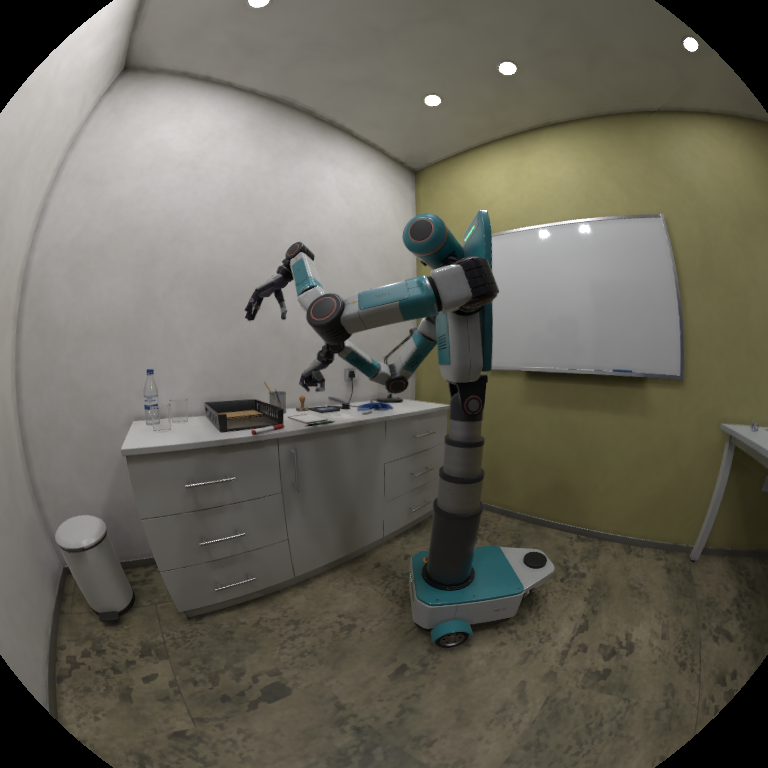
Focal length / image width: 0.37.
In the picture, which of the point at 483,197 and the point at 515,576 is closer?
the point at 515,576

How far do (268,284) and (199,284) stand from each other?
571 mm

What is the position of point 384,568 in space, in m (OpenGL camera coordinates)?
(0.002, -0.885, -1.160)

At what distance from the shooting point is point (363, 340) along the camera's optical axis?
1.753m

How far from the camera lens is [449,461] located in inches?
31.20

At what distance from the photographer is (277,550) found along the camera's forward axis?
0.915 m

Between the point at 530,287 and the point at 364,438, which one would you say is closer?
the point at 364,438

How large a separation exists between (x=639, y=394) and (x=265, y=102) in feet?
9.002

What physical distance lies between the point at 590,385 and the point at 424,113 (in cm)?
201.8

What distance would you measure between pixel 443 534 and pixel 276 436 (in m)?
0.634

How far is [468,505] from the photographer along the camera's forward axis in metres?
0.764

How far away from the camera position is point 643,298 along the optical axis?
97.9 cm

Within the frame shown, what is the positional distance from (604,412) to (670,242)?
1.030 meters

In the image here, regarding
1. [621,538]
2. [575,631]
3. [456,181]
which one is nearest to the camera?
[575,631]

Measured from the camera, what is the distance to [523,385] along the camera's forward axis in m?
1.541

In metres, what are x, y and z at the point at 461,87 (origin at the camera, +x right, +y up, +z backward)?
(0.471, 1.802, -0.990)

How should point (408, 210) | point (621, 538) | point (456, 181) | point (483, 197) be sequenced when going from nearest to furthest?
point (621, 538), point (483, 197), point (456, 181), point (408, 210)

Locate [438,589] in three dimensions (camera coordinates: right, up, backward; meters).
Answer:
(0.184, -0.694, -0.770)

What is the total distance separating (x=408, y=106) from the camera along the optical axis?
121.8 centimetres

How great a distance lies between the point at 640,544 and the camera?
3.086 ft

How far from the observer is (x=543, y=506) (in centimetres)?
142.9

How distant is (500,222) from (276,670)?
249.6 centimetres

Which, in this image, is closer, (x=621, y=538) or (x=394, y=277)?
(x=621, y=538)
